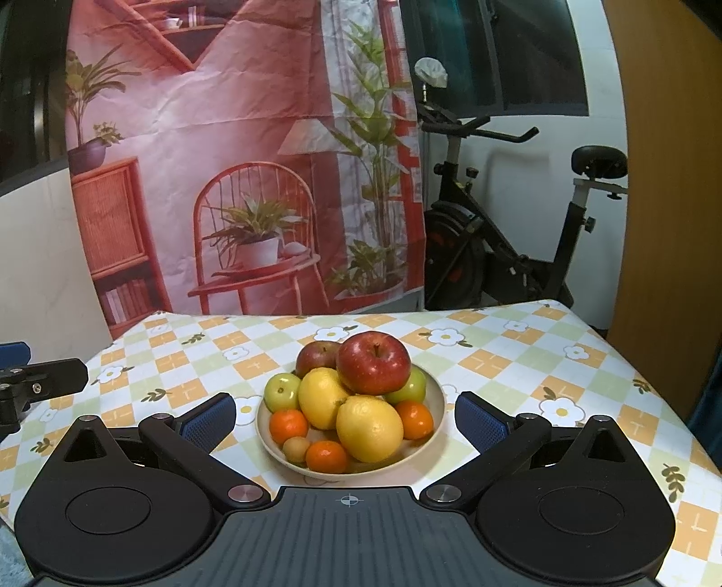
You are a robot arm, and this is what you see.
The fruit bowl at 434,400 is the destination. Which way should the green apple at 282,388 be pushed: left or right?
A) right B) left
=> A) right
Considering only width, is the large red apple at 372,361 too wide to pass between fingers opened to 200 mm?
A) Yes B) No
=> B) No
To move the fruit bowl at 434,400 onto the spot where the large red apple at 372,361 is, which way and how far in camera left/right, up/down and forward/back?
A) left by 70 mm, up by 49 mm, back by 49 mm B) right by 70 mm, down by 49 mm, back by 49 mm C) right by 70 mm, up by 49 mm, back by 49 mm D) left by 70 mm, down by 49 mm, back by 49 mm
=> A) left by 70 mm, up by 49 mm, back by 49 mm
